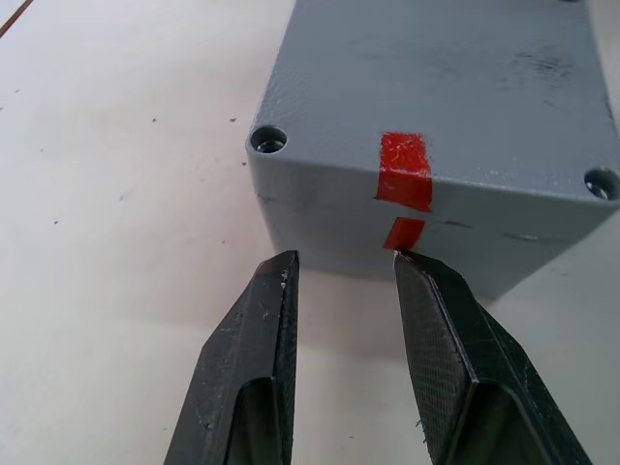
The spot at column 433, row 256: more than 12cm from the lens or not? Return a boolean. false
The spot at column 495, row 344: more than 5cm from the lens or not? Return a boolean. true
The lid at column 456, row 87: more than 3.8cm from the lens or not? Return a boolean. true
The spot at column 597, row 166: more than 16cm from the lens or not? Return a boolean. false
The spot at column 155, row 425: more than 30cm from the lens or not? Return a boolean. false
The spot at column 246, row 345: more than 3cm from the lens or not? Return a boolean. true
